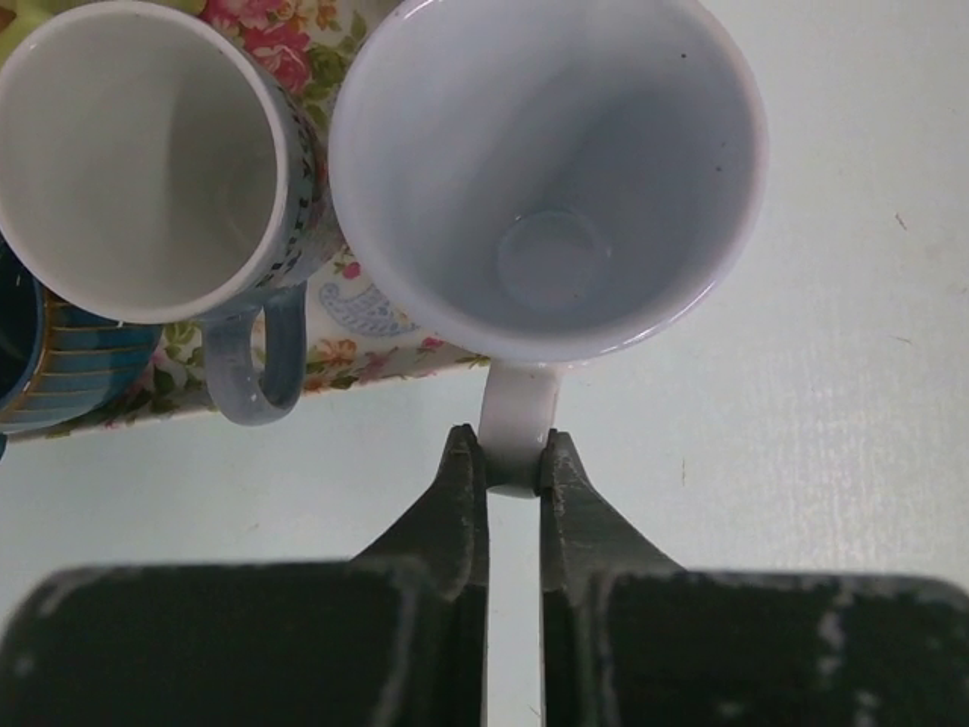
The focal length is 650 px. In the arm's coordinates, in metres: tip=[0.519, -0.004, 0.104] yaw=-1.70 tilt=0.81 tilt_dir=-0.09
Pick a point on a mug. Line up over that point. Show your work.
Mug: at (548, 150)
Spot straight below the gripper: (535, 401)
Gap right in the picture: about 0.006 m
Gap up in the picture: about 0.069 m
Picture right, in the arm's axes = (cos(yaw), sin(yaw)) = (cos(-1.70), sin(-1.70)) = (-0.129, -0.992)
Picture up, in the arm's axes = (-sin(yaw), cos(yaw)) = (0.992, -0.129)
Move = gap right * picture right + gap up * picture up = 0.006 * (-0.129, -0.992) + 0.069 * (0.992, -0.129) = (0.068, -0.015) m
New position = tip + move = (0.519, -0.004) + (0.068, -0.015) = (0.587, -0.019) m
Length of the move = sqrt(0.068^2 + (-0.015)^2) = 0.070 m
Lined up to begin with (within 0.02 m)? 0.070 >= 0.02, so no
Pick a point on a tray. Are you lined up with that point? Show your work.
Tray: at (303, 37)
Spot straight below the gripper: (535, 401)
Gap right in the picture: about -0.078 m
Gap up in the picture: about 0.127 m
Picture right, in the arm's axes = (cos(yaw), sin(yaw)) = (cos(-1.70), sin(-1.70)) = (-0.129, -0.992)
Picture up, in the arm's axes = (-sin(yaw), cos(yaw)) = (0.992, -0.129)
Move = gap right * picture right + gap up * picture up = -0.078 * (-0.129, -0.992) + 0.127 * (0.992, -0.129) = (0.136, 0.061) m
New position = tip + move = (0.519, -0.004) + (0.136, 0.061) = (0.655, 0.057) m
Length of the move = sqrt(0.136^2 + 0.061^2) = 0.149 m
Lined up (within 0.02 m)? 0.149 >= 0.02, so no
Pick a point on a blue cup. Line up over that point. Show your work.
Blue cup: at (3, 362)
Spot straight below the gripper: (535, 401)
Gap right in the picture: about -0.184 m
Gap up in the picture: about 0.016 m
Picture right, in the arm's axes = (cos(yaw), sin(yaw)) = (cos(-1.70), sin(-1.70)) = (-0.129, -0.992)
Picture up, in the arm's axes = (-sin(yaw), cos(yaw)) = (0.992, -0.129)
Move = gap right * picture right + gap up * picture up = -0.184 * (-0.129, -0.992) + 0.016 * (0.992, -0.129) = (0.040, 0.180) m
New position = tip + move = (0.519, -0.004) + (0.040, 0.180) = (0.559, 0.176) m
Length of the move = sqrt(0.040^2 + 0.180^2) = 0.184 m
Lined up to begin with (within 0.02 m)? 0.184 >= 0.02, so no
